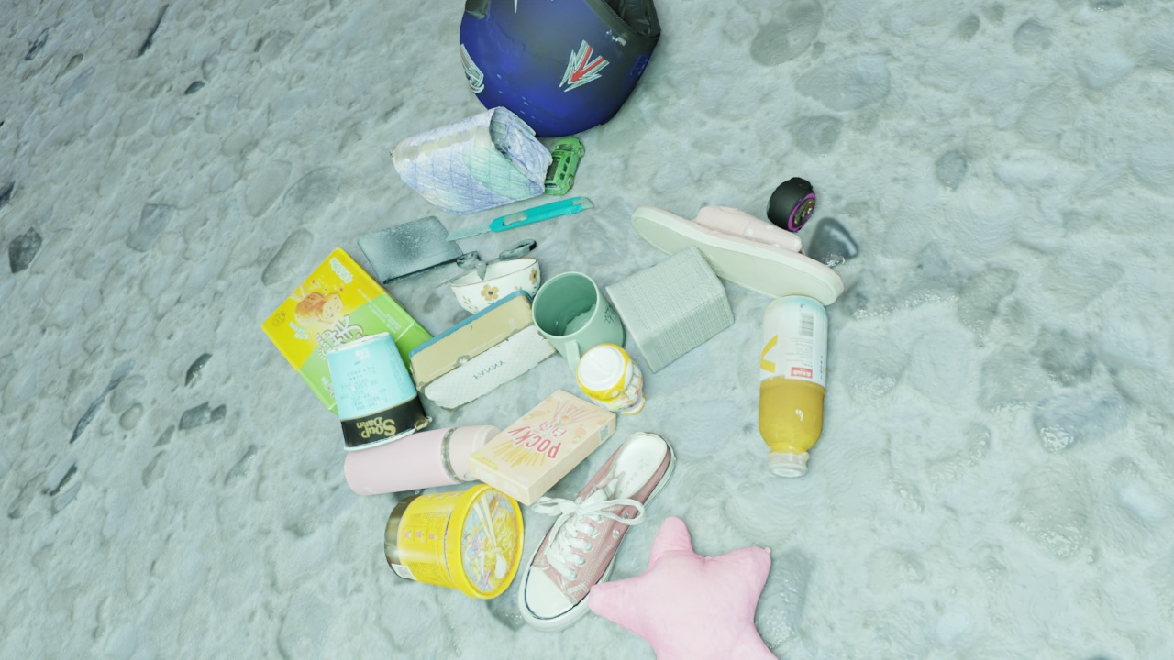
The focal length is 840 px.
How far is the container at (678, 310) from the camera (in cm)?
95.7
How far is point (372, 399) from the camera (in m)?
0.951
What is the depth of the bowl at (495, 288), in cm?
106.0
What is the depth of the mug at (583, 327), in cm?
97.1
